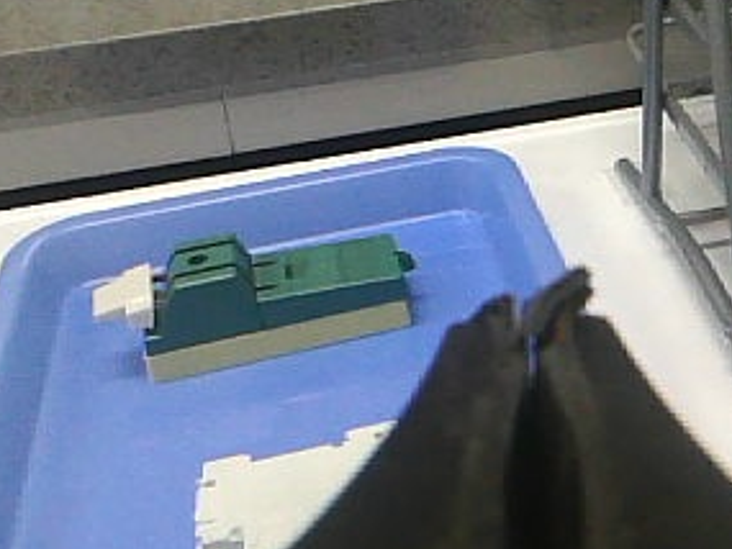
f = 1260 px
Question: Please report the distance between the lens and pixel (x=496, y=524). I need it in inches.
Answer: 3.4 inches

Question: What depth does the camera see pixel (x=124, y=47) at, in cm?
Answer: 72.0 centimeters

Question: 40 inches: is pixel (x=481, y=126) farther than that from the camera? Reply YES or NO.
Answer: NO

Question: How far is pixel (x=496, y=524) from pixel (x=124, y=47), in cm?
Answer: 66.7 centimeters

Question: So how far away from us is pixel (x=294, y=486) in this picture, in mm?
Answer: 461 millimeters

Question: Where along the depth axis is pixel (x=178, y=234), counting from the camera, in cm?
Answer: 67.0 centimeters

